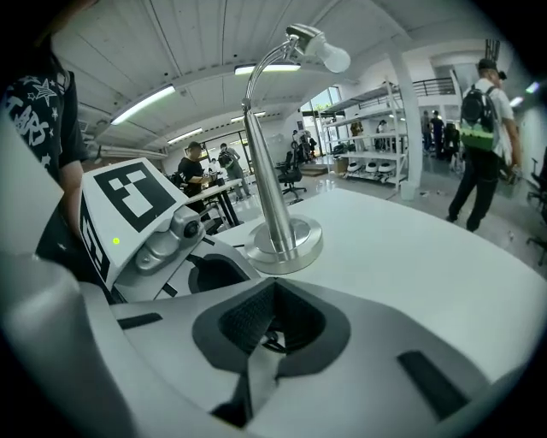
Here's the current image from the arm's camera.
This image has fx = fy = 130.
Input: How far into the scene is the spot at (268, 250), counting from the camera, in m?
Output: The spot at (268, 250) sits about 0.216 m away.
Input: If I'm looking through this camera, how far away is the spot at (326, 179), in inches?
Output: The spot at (326, 179) sits about 128.7 in away.
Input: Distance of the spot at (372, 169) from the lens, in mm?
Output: About 2258 mm from the camera.
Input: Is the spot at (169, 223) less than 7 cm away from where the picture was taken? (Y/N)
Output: N
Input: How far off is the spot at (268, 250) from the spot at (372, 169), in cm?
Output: The distance is about 308.4 cm.
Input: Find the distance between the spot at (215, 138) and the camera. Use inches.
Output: I'd estimate 175.5 in.
